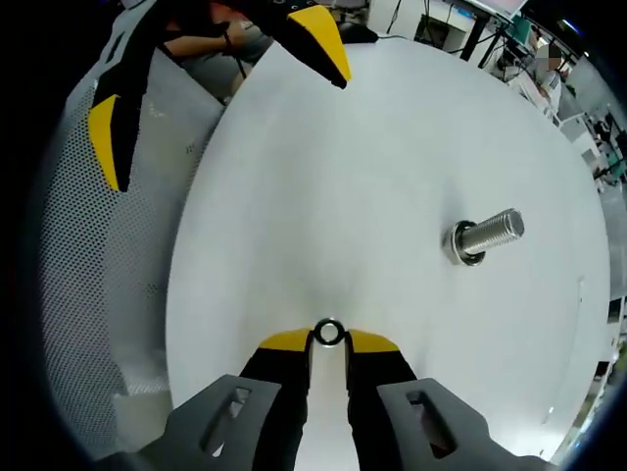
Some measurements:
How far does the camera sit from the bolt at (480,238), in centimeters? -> Approx. 10.3 cm
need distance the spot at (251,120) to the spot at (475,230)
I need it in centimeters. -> Approx. 21.1 cm
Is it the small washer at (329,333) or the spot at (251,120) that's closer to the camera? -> The small washer at (329,333)
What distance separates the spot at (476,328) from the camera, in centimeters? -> Approx. 12.4 cm
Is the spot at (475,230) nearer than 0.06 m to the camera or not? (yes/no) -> No
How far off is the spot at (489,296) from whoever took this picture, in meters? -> Approx. 0.130 m
